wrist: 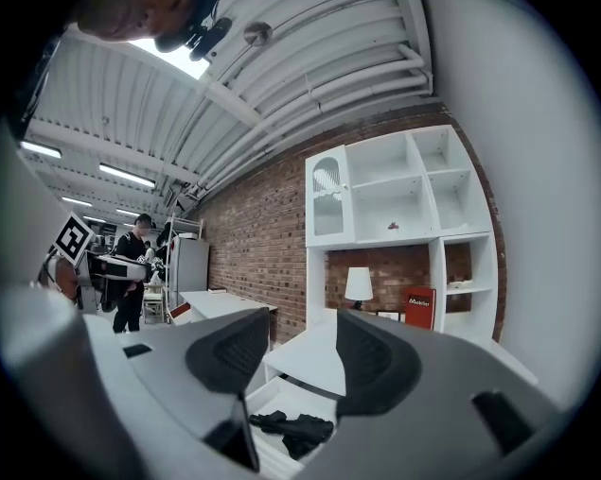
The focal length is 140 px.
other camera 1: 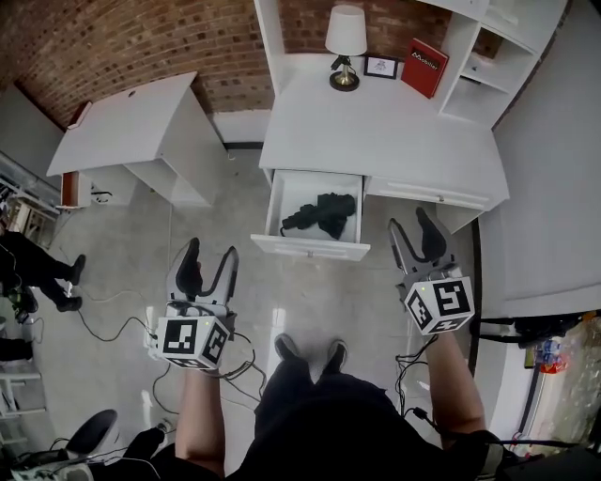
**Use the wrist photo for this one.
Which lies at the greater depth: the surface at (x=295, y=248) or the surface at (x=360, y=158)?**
the surface at (x=295, y=248)

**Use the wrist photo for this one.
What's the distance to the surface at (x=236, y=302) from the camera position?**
1416mm

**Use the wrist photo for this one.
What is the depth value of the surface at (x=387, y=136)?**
682mm

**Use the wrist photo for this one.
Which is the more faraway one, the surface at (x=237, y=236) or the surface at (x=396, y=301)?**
the surface at (x=237, y=236)

